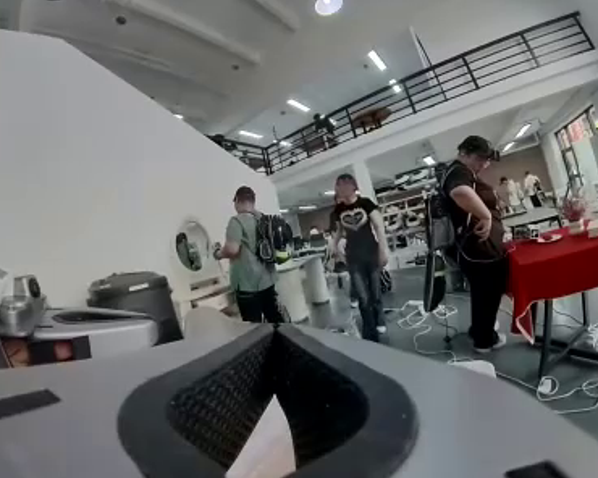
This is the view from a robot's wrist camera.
Query: In this picture, how far from the camera is pixel x=206, y=88? Measure in feet. Round it. Format: JSON
Result: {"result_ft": 18}
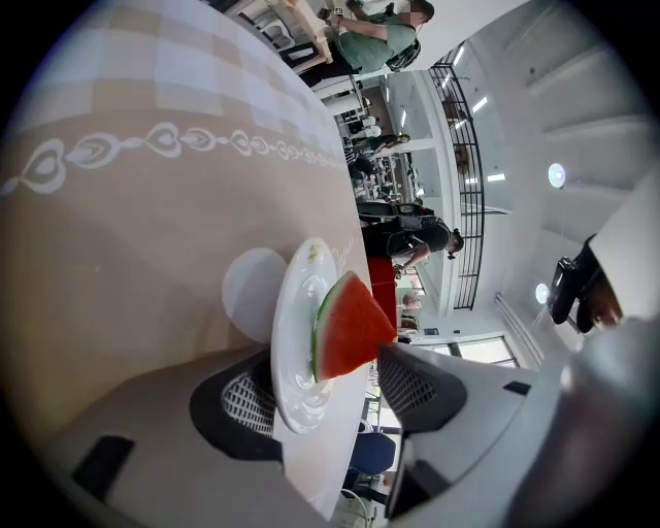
Query: In this picture, how far from the camera is pixel x=439, y=259? Measure in feet. Round it. Format: JSON
Result: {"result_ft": 13}
